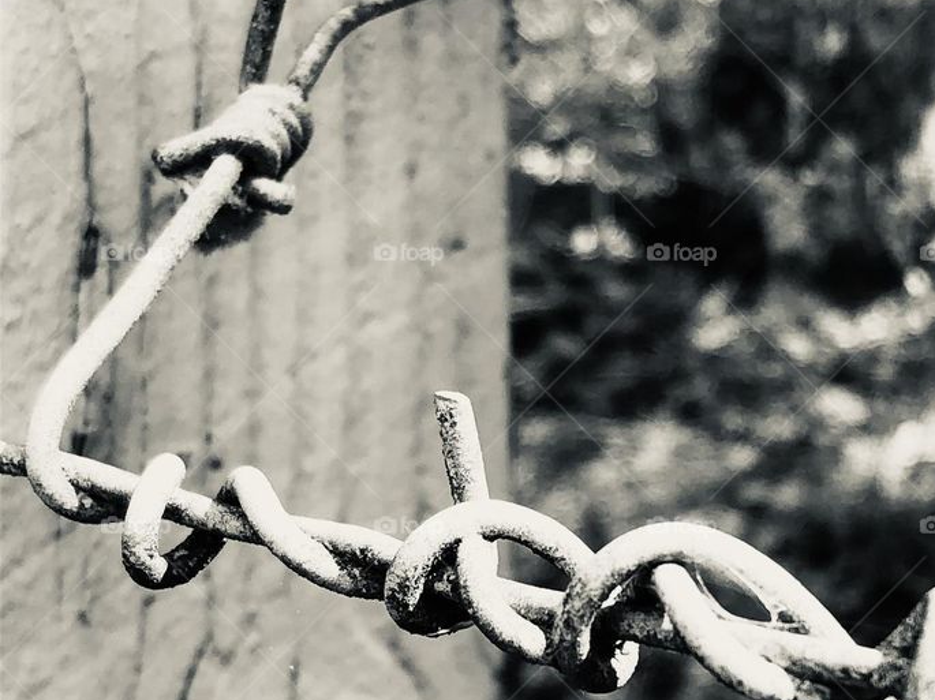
<question>What does the wire twist knot at pixel [250, 139] measure across?
(a) 4 centimetres
(b) 2 centimetres
(c) 8 centimetres</question>
<answer>b</answer>
<question>If I'm looking through this camera, how far away is the wire twist knot at pixel [250, 139]?
(a) 42 centimetres
(b) 23 centimetres</question>
<answer>b</answer>
